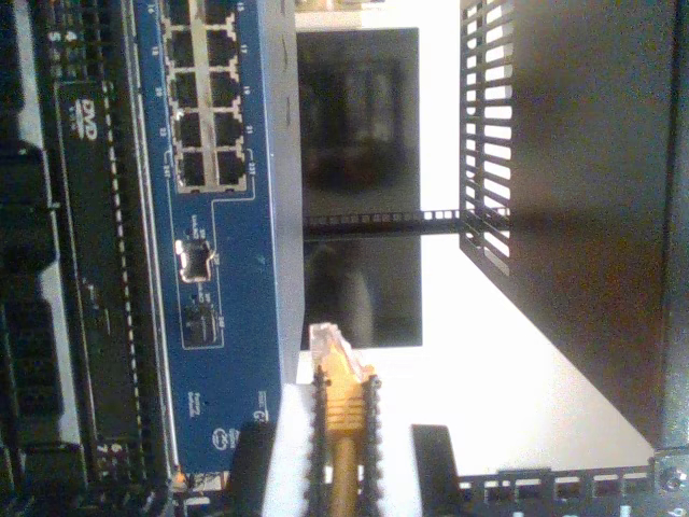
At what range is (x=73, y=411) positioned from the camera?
0.245 meters

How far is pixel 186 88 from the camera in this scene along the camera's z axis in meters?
0.236

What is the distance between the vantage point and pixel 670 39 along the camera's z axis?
246 millimetres

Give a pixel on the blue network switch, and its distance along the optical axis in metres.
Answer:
[215, 215], 0.246 metres

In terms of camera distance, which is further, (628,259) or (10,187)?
(628,259)

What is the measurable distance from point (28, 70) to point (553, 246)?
0.285 meters

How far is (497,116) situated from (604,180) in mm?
203

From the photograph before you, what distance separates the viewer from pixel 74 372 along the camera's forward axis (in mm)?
244

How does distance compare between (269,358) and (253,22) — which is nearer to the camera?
(253,22)

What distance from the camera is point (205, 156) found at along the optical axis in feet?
0.794

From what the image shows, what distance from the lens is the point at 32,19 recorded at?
8.59 inches

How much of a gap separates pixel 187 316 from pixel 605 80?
215mm

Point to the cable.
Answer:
(341, 414)

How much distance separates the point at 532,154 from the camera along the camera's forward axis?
42.0cm

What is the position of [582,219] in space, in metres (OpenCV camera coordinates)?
(0.119, -0.019, 0.339)

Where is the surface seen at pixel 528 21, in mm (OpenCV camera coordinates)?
(111, -149, 418)

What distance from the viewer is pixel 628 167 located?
0.285 meters

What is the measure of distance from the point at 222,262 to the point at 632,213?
0.174 m

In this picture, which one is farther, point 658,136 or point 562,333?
point 562,333
